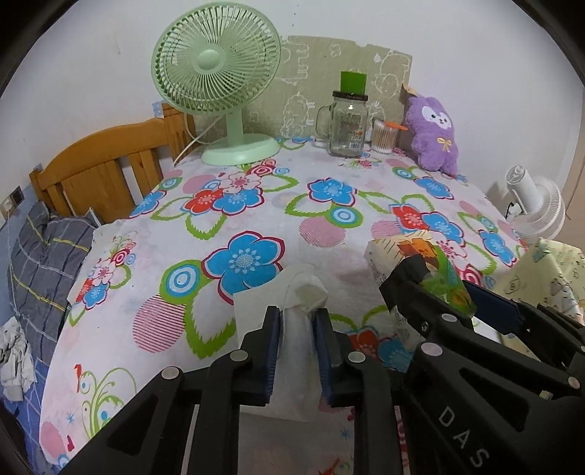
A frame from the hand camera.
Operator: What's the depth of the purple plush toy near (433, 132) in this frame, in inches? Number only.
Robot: 15.2
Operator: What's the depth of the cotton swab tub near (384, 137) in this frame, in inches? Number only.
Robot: 17.7
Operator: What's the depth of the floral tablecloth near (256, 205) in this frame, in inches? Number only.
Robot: 11.7
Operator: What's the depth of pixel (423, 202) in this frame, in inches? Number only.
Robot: 12.5
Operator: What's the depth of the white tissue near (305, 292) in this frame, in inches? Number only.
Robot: 4.7
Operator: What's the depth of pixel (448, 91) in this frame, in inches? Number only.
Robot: 15.2
